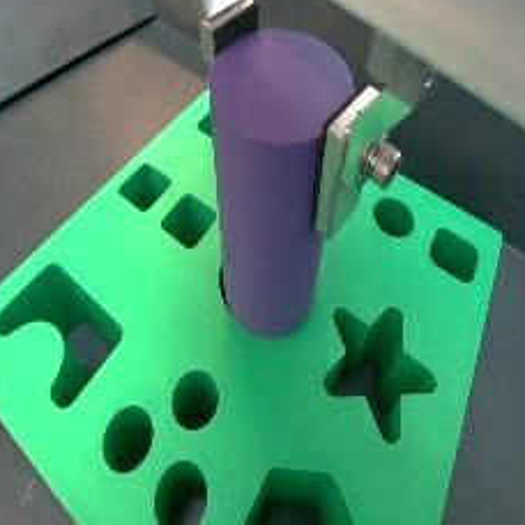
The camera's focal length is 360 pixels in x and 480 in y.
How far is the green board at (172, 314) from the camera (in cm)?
19.0
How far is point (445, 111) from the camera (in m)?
0.283
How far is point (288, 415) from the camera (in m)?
0.167
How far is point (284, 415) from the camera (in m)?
0.167
